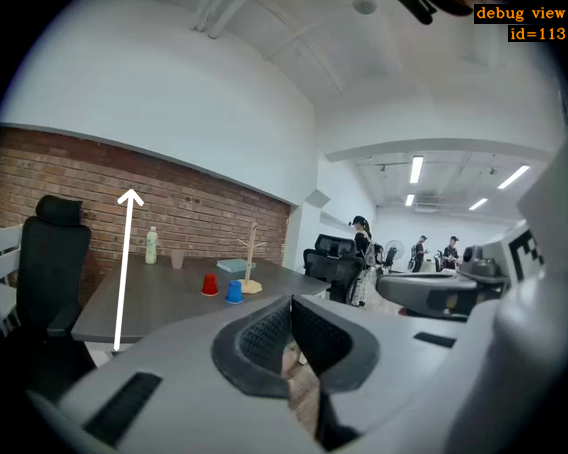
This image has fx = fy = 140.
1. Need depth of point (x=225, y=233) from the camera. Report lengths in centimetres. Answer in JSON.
{"value_cm": 115.9}
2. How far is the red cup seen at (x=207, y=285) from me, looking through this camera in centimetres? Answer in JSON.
{"value_cm": 51.8}
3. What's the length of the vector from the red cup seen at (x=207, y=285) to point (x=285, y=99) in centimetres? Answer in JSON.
{"value_cm": 201.3}
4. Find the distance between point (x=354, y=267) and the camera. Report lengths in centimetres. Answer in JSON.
{"value_cm": 101.7}
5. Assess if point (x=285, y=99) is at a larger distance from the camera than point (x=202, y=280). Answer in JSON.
{"value": true}
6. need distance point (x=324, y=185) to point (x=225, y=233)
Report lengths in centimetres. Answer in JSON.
{"value_cm": 125.6}
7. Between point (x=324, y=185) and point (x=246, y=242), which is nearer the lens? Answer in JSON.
{"value": "point (x=246, y=242)"}
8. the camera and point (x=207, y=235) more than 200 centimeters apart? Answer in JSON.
{"value": false}
